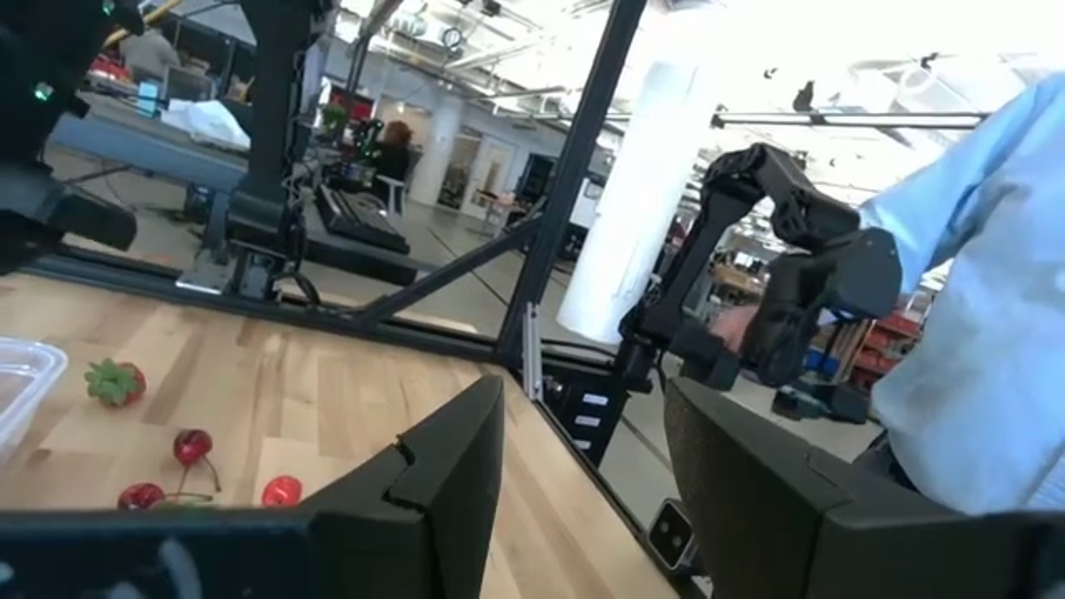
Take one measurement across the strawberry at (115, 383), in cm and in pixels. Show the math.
Actual span ~ 3.5 cm
Edges: (115, 363), (115, 406)
Apparent span = 406 - 363 = 43 px
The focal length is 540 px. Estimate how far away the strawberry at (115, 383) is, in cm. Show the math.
Distance = focal length * actual span / apparent span = 540 * 3.5 / 43 = 44.0 cm
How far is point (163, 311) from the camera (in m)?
0.578
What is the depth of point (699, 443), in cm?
8.7
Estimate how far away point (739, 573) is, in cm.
7.6
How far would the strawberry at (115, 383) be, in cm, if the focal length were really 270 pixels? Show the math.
Distance = focal length * actual span / apparent span = 270 * 3.5 / 43 = 22.0 cm
